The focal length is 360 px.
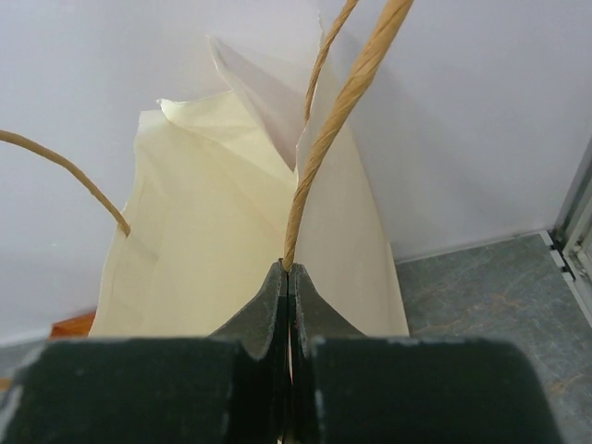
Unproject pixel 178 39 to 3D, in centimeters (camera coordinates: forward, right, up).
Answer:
(24.0, -7.7, 12.3)

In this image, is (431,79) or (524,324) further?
(524,324)

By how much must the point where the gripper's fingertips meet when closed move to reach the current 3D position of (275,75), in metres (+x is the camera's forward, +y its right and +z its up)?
(0.116, -0.012, 0.129)

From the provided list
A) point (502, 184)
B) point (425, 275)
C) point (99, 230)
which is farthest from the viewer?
point (425, 275)

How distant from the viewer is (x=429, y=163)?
345 mm

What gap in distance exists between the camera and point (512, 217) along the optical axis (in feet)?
1.387

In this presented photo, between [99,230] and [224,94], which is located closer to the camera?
[224,94]

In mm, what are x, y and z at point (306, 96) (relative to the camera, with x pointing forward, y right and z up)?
(273, 9, 95)

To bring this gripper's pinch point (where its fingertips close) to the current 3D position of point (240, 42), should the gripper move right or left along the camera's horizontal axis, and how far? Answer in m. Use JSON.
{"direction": "left", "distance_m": 0.035}

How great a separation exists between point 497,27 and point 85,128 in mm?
318

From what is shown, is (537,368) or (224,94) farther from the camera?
(537,368)

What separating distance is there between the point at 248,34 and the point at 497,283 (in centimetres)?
38.0

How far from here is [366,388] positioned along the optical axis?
0.104ft

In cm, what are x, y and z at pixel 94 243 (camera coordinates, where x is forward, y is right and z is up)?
(43.0, -23.9, -2.5)

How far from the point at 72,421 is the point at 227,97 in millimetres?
273

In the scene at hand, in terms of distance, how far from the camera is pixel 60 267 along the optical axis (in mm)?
471

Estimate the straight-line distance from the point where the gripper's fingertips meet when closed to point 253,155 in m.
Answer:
0.185

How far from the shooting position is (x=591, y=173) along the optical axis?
0.342 metres

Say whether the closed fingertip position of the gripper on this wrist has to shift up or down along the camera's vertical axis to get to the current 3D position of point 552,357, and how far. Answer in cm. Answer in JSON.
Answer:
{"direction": "down", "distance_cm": 11.7}

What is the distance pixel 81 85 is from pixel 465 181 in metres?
0.353

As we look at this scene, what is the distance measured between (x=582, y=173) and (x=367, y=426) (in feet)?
1.416

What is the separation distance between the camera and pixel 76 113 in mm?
283

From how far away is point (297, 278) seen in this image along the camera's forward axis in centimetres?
12.3

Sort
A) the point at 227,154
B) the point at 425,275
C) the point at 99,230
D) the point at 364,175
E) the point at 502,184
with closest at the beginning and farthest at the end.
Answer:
the point at 227,154, the point at 364,175, the point at 502,184, the point at 99,230, the point at 425,275

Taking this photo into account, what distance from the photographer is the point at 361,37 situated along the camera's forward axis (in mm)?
244

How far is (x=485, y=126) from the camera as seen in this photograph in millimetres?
310

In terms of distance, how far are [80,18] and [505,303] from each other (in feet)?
1.545
